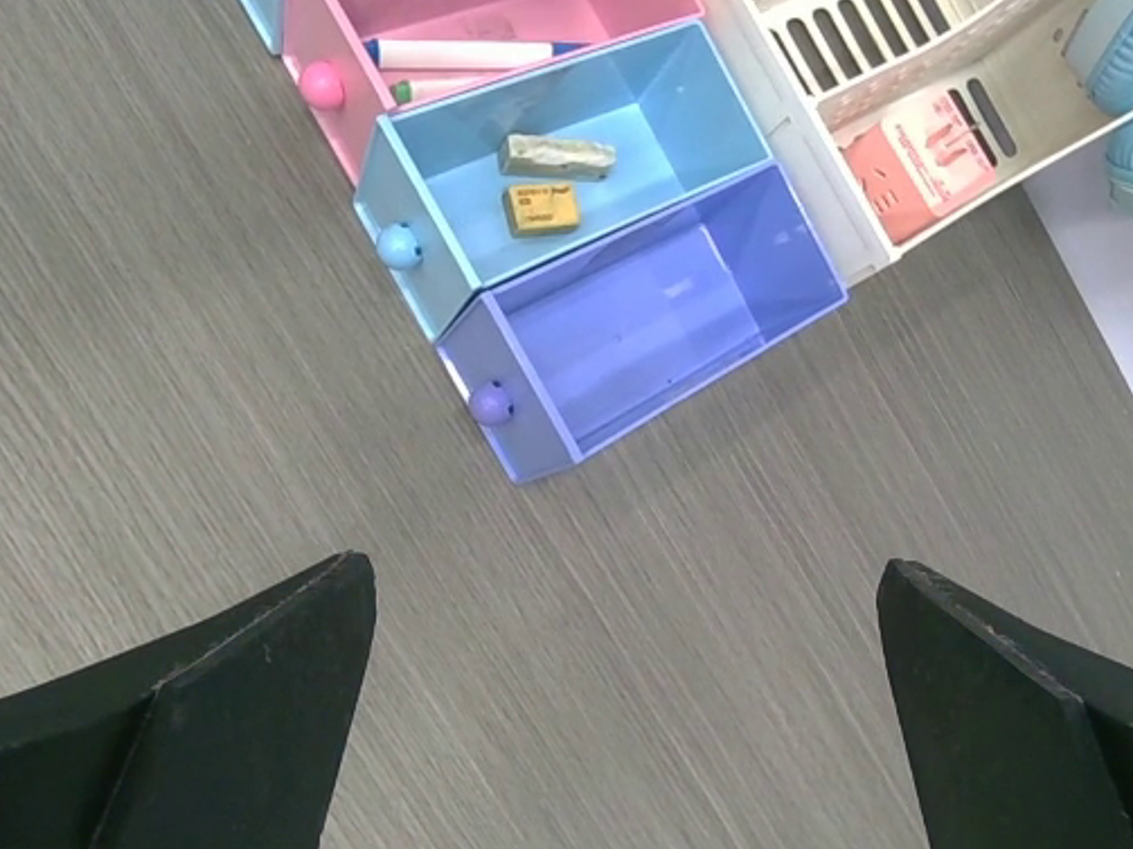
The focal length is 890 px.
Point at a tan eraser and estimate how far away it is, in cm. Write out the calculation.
Location: (528, 156)
Edges: (500, 153), (613, 161)
Apparent size = sqrt((613 - 500)^2 + (161 - 153)^2) = 113 px
Physical size: about 5.5 cm
Distance from the camera = focal length * physical size / apparent size = 890 * 5.5 / 113 = 43.3 cm
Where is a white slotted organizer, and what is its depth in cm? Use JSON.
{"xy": [832, 23], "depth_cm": 53.6}
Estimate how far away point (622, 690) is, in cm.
41.2
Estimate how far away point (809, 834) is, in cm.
44.1
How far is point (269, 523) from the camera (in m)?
0.36
